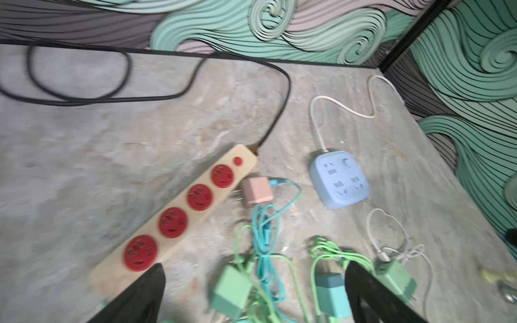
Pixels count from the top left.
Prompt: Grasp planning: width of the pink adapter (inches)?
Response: ~1.8 inches

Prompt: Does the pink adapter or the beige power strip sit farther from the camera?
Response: the pink adapter

